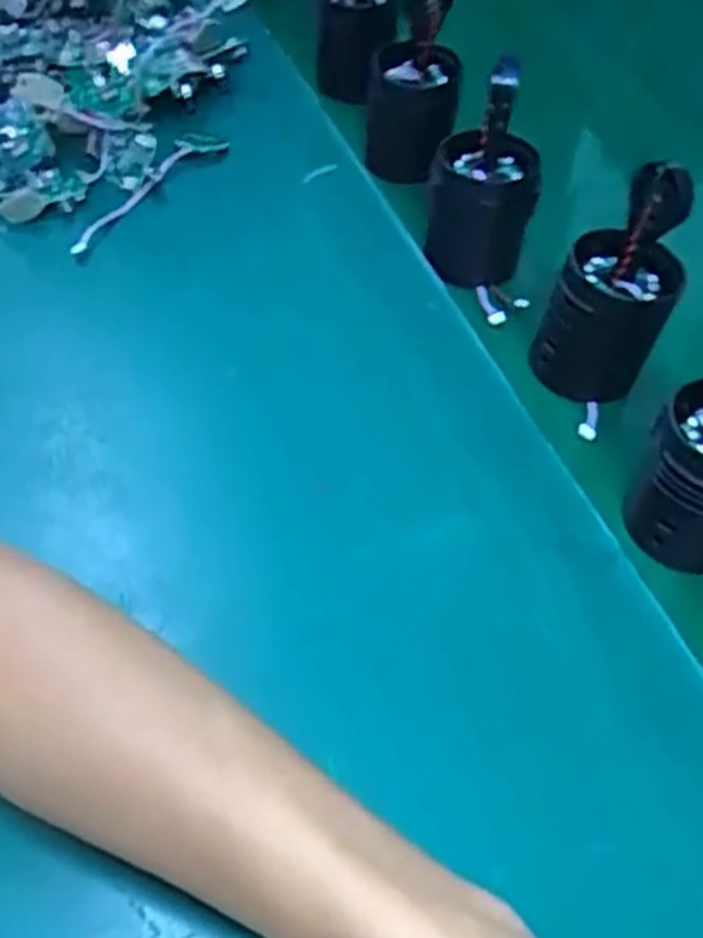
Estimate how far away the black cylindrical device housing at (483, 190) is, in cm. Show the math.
Endpoints: (515, 59), (489, 325)
Physical size ~ 14.1 cm
Size in the image = sqrt((515 - 489)**2 + (325 - 59)**2) = 267 px
Focal length ~ 920 px
Depth = focal length * physical size / size in the image = 920 * 14.1 / 267 = 48.6 cm
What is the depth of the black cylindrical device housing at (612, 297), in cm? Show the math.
Endpoints: (678, 166), (562, 398)
Physical size ~ 12.3 cm
Size in the image = sqrt((678 - 562)**2 + (398 - 166)**2) = 259 px
Depth = focal length * physical size / size in the image = 920 * 12.3 / 259 = 43.7 cm
